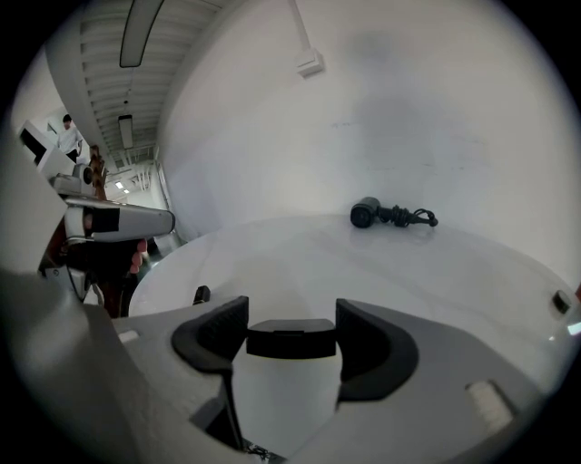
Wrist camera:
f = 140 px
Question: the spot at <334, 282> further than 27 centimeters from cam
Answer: no

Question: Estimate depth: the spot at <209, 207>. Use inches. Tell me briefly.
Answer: The spot at <209, 207> is at a depth of 44.3 inches.

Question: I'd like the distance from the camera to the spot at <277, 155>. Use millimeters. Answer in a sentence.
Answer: The spot at <277, 155> lies at roughly 543 millimeters from the camera.

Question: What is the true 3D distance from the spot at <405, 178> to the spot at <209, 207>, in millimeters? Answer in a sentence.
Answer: The actual distance between the spot at <405, 178> and the spot at <209, 207> is close to 1358 millimeters.

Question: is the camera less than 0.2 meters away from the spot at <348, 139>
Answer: no

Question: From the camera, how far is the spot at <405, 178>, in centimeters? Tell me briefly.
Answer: The spot at <405, 178> sits 32.7 centimeters from the camera.

